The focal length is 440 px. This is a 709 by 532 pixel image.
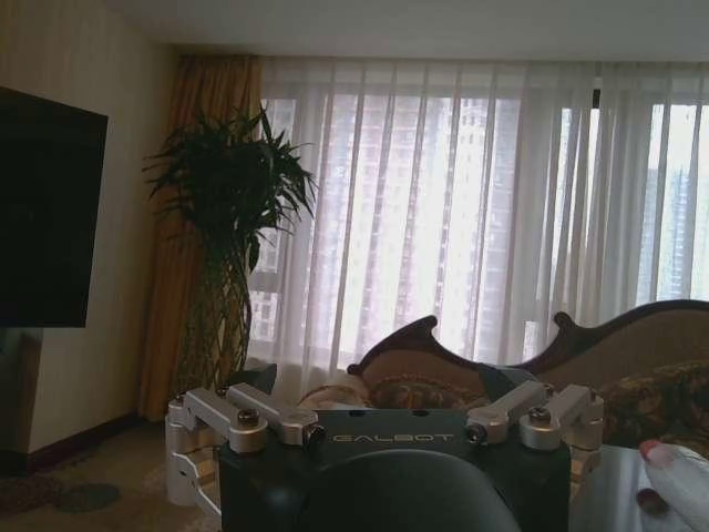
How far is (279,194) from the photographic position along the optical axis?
2106 millimetres

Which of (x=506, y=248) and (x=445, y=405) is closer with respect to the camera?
(x=445, y=405)

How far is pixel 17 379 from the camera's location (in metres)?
1.946

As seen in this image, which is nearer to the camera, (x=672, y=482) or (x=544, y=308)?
(x=672, y=482)

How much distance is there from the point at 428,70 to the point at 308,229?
1160 mm

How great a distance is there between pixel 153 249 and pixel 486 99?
2.144 metres

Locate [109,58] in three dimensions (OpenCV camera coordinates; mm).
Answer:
(-1220, -1043, 2132)

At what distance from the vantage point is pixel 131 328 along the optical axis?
8.254 feet

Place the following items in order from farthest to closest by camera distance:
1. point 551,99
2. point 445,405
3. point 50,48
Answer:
point 551,99 → point 50,48 → point 445,405

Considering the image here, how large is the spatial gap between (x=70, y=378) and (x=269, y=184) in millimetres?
1386

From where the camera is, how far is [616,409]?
4.923 feet

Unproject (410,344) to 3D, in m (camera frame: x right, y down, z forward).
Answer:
(0.232, 0.320, 1.896)

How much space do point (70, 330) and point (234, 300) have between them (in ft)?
2.729

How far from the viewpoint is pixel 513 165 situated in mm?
2434

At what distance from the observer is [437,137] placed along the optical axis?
98.71 inches

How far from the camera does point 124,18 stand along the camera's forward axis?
85.97 inches

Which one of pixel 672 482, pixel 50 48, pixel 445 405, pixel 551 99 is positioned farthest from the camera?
pixel 551 99

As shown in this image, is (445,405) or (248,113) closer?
(445,405)

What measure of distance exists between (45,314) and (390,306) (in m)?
1.639

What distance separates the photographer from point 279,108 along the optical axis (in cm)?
269.1

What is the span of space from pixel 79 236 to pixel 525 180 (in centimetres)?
222.0

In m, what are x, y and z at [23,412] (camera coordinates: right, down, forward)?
(-1.497, 0.642, 1.944)

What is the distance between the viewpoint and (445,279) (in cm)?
246.3
